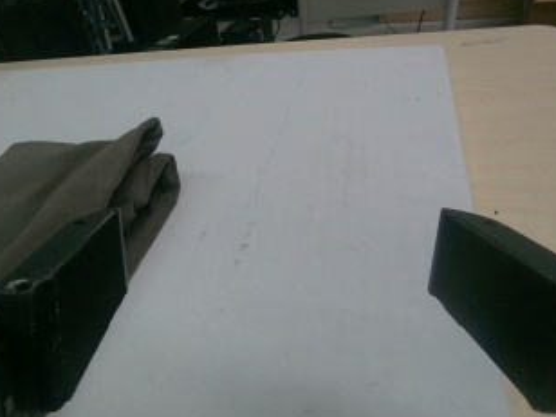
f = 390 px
### Hey, which is nearer the camera, the spot at 399,336 or the spot at 185,47?
the spot at 399,336

### Quick one: depth of the spot at 444,163?
10 inches

### Depth estimate for the spot at 481,379, please.
6 inches

### Can you tell how far the spot at 287,372 is from the camera?
6 inches

### Checking: how far is the spot at 544,296 from my camera right now?
3 inches

